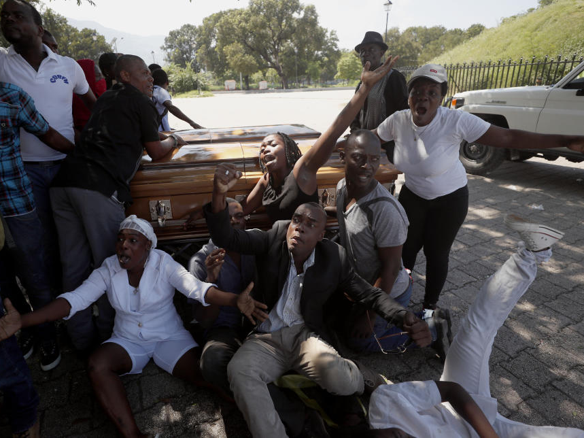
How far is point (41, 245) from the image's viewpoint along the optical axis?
88.5 inches

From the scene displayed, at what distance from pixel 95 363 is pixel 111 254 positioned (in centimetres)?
66

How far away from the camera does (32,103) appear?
6.82 feet

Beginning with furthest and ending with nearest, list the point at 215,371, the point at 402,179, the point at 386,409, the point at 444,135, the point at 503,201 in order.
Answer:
1. the point at 402,179
2. the point at 503,201
3. the point at 444,135
4. the point at 215,371
5. the point at 386,409

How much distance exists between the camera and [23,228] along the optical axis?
2134 mm

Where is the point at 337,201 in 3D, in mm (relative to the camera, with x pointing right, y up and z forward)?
(287, 109, 2344)

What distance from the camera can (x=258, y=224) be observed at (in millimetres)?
2922

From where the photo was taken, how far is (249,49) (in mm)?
42087

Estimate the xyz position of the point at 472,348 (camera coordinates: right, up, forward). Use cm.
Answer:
(83, -60, 173)

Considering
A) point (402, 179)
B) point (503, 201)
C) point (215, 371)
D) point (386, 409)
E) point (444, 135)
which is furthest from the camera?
point (402, 179)

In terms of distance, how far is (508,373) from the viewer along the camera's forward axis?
7.57 feet

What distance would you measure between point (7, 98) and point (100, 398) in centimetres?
167

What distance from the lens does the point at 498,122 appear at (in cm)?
627

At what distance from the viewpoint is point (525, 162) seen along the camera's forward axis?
295 inches

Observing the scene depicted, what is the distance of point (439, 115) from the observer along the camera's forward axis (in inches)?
93.1

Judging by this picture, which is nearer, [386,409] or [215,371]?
[386,409]

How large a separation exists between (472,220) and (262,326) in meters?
3.60

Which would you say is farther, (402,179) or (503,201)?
(402,179)

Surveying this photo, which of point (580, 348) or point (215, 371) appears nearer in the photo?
point (215, 371)

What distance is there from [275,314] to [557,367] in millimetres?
1838

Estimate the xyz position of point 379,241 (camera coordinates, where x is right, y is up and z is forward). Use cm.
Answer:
(50, -13, 213)

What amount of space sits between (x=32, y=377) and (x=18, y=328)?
35.3 inches

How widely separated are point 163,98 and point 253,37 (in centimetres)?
4185
